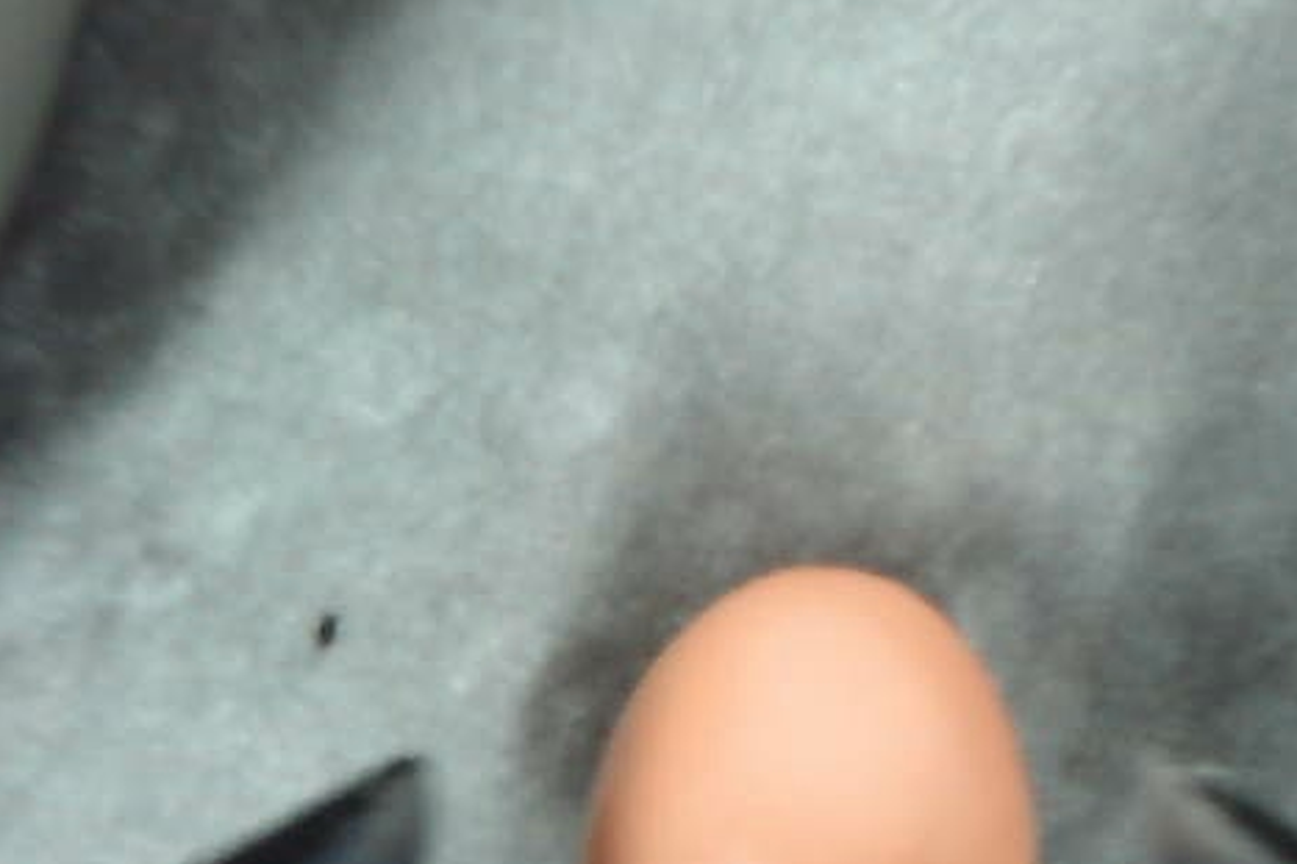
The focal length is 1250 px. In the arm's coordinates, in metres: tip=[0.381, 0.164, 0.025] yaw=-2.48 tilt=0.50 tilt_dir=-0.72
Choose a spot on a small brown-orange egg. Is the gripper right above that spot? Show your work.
Small brown-orange egg: at (812, 857)
Where the gripper would land: (812, 788)
Gap right in the image ≈ 0.002 m
Gap up in the image ≈ -0.004 m
Image right, in the arm's axes = (cos(yaw), sin(yaw)) = (cos(-2.48), sin(-2.48)) = (-0.789, -0.614)
Image up, in the arm's axes = (-sin(yaw), cos(yaw)) = (0.614, -0.789)
Move = gap right · image right + gap up · image up = 0.002 · (-0.789, -0.614) + (-0.004) · (0.614, -0.789) = (-0.004, 0.002) m
Target = tip + move = (0.381, 0.164) + (-0.004, 0.002) = (0.377, 0.166) m
Distance to move = √((-0.004)² + 0.002²) = 0.004 m
Lined up (within 0.02 m)? 0.004 < 0.02, so yes
